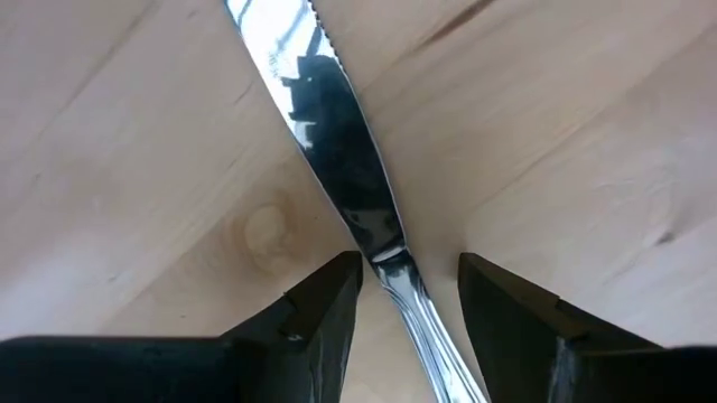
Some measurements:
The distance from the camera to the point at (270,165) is 8.7 cm.
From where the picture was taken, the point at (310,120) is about 8.4 cm away.
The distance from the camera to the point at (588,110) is 8.1 cm.
